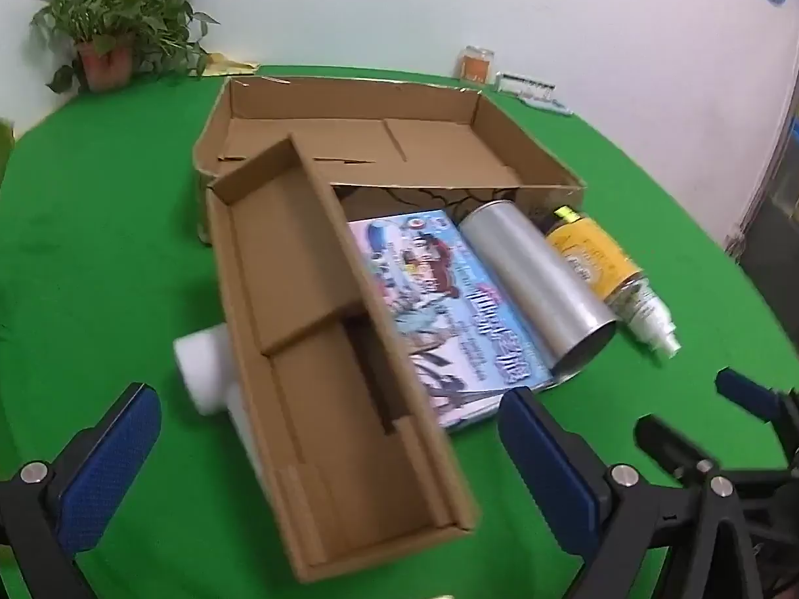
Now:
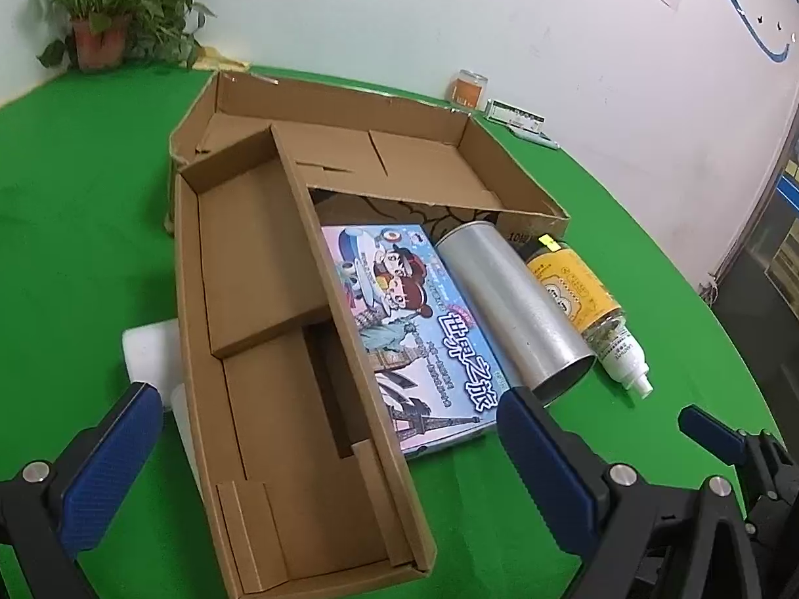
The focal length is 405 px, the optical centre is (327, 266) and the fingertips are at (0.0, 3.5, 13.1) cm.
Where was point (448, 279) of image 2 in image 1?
[473, 259]
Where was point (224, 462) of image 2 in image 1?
[281, 450]
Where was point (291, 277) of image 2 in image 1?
[325, 274]
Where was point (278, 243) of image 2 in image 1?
[311, 243]
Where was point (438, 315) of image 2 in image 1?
[467, 294]
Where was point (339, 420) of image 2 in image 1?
[381, 402]
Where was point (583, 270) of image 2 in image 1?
[602, 238]
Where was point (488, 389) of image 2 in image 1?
[519, 360]
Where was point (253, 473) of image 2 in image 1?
[308, 457]
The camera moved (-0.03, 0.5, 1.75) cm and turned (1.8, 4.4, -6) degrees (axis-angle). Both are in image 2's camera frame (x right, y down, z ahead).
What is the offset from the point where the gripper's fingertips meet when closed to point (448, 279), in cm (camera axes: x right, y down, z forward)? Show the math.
Same point in image 1: (473, 259)
Lens distortion: too large to triangulate
Depth by eye ≈ 28.5 cm
Right of the camera ≈ 8.7 cm
Down from the camera ≈ 0.9 cm
Offset = (right, down, depth) - fingertips = (8.7, 0.9, 28.5) - (0.0, 3.5, 13.1) = (8.7, -2.6, 15.4) cm
Between the fingers? no
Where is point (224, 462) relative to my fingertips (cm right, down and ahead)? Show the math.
Same point in image 1: (281, 450)
Lens distortion: too large to triangulate
Depth by eye ≈ 15.2 cm
Right of the camera ≈ -4.3 cm
Down from the camera ≈ 8.3 cm
Offset = (right, down, depth) - fingertips = (-4.3, 8.3, 15.2) - (0.0, 3.5, 13.1) = (-4.3, 4.8, 2.1) cm
Between the fingers? no
